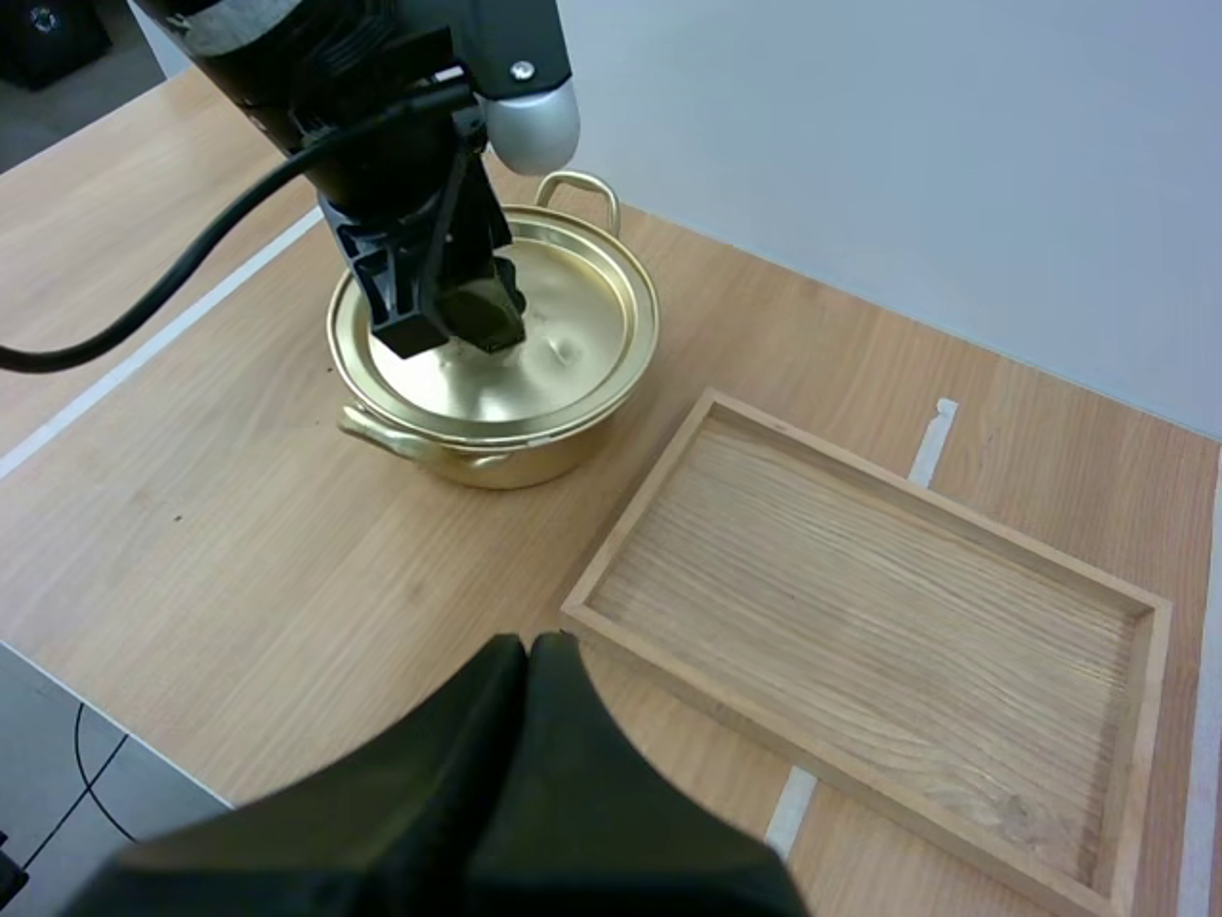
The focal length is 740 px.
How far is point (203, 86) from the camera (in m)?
0.611
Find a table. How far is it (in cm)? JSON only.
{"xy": [231, 575], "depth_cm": 37.4}
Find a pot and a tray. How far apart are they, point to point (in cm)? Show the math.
Pot: pixel (501, 457), depth ≈ 35.5 cm
Tray: pixel (644, 501), depth ≈ 38.3 cm
Offset in the image plane ≈ 7.3 cm
Depth offset = 38.3 - 35.5 = 2.8 cm
Distance = sqrt(offset in the image plane^2 + depth offset^2) = sqrt(7.3^2 + 2.8^2) = 7.8 cm
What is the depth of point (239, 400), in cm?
43.5
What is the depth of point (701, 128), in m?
0.475
